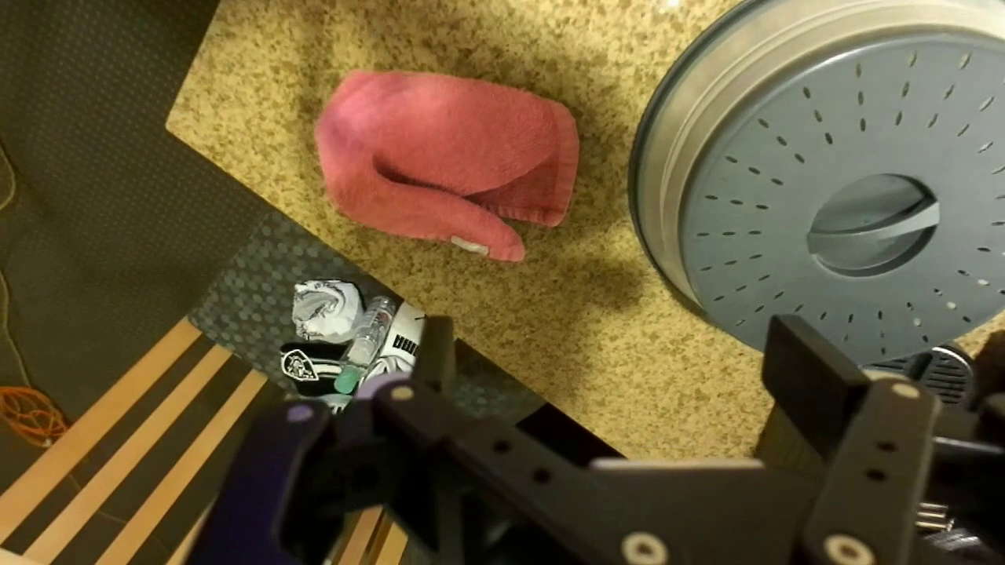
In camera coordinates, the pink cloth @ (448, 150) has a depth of 37.4 centimetres.
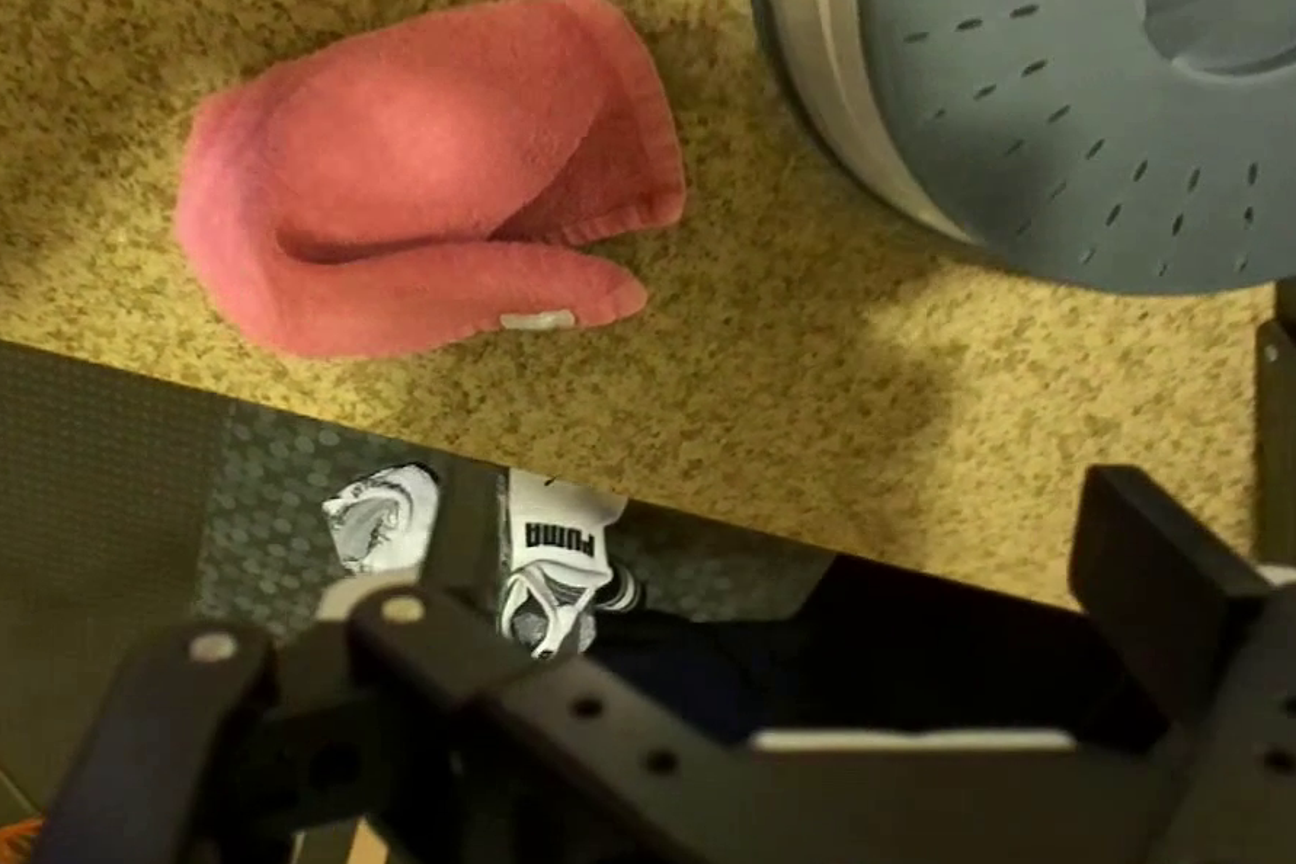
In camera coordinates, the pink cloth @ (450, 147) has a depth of 36.4 centimetres.
